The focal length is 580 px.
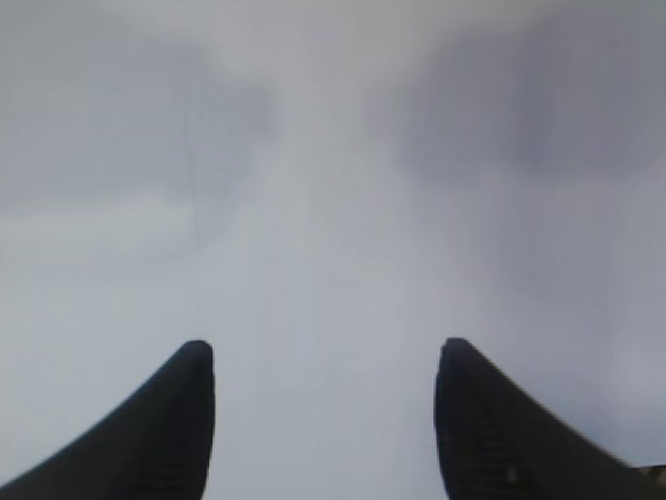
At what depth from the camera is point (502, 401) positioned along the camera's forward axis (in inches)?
3.72

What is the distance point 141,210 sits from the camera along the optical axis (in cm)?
22.9

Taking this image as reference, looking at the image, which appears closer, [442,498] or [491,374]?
[491,374]

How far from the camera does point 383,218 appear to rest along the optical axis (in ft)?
0.790

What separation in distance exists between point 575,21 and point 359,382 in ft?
0.565

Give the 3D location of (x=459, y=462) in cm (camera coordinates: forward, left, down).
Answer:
(10.6, -2.2, 3.8)

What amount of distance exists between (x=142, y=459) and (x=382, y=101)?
0.184 meters

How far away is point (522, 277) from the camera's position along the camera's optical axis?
252 mm

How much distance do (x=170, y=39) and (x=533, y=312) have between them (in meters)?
0.186

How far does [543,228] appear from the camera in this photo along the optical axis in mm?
249

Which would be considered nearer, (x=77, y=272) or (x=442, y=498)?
(x=77, y=272)

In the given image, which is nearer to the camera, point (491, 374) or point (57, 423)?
point (491, 374)

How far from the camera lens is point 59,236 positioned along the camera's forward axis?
226mm

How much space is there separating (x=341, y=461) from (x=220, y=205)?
0.402 ft

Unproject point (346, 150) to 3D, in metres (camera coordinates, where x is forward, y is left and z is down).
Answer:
(0.234, -0.006, -0.040)

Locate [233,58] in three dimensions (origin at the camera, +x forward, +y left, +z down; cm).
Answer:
(22.2, 3.9, -7.4)

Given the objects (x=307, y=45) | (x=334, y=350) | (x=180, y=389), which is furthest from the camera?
(x=334, y=350)

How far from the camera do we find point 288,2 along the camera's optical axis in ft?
0.723

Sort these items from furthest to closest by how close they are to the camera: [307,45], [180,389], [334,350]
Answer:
[334,350] > [307,45] > [180,389]

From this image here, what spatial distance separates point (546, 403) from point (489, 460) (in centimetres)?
18.7

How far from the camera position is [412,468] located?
0.856 ft

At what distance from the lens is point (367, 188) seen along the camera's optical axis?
9.36 inches

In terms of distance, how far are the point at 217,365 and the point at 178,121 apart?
0.101 metres
